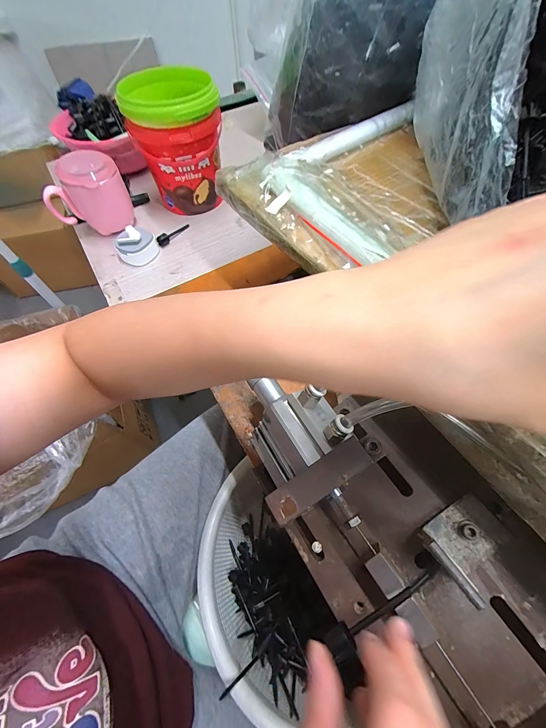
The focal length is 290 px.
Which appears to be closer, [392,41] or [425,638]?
[425,638]

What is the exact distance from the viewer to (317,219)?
23.7cm

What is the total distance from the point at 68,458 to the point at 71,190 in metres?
0.47

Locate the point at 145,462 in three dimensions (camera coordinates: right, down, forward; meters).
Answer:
(-0.196, 0.152, 0.447)

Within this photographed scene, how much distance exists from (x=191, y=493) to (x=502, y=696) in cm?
35.0

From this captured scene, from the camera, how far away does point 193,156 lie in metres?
0.42

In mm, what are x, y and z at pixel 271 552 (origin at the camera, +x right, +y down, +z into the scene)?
(-3, 310, 476)

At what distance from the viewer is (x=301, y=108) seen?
0.36 metres

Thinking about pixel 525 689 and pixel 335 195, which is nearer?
pixel 525 689

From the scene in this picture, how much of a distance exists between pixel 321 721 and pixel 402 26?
531 millimetres

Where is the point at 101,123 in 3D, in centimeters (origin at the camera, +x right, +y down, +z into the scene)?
(-30.0, -42.0, 50.6)

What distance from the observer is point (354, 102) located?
34.0 centimetres

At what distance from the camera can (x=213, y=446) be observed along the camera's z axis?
0.46 metres

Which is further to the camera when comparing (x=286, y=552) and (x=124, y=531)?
(x=286, y=552)

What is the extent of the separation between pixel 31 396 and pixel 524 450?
0.27 metres

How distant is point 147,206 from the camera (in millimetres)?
511

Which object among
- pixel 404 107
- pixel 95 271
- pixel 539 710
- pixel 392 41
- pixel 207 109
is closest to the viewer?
pixel 539 710

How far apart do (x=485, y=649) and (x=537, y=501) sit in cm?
10.3

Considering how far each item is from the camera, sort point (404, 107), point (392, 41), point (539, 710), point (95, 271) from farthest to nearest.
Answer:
point (95, 271) > point (404, 107) > point (392, 41) > point (539, 710)

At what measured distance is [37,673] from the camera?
0.18 meters

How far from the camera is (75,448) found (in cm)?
57.8

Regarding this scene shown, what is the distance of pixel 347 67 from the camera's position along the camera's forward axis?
31.5cm

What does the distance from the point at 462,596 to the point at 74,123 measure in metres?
0.83
